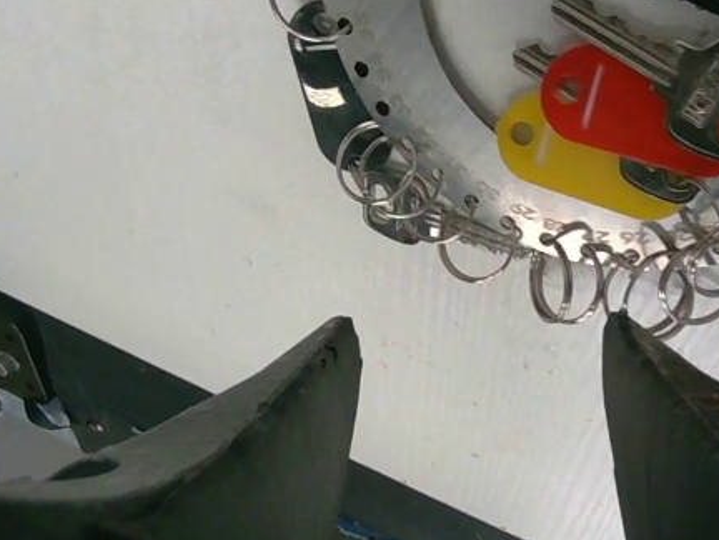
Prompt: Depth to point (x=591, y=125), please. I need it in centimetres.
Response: 15.4 centimetres

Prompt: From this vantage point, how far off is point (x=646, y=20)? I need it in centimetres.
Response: 13.9 centimetres

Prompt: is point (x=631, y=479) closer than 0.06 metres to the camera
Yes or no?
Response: No

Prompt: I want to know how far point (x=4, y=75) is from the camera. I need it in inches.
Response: 10.7 inches

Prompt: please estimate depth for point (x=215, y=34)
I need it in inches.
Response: 8.2 inches

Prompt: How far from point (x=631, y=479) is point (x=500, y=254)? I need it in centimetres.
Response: 9.5 centimetres

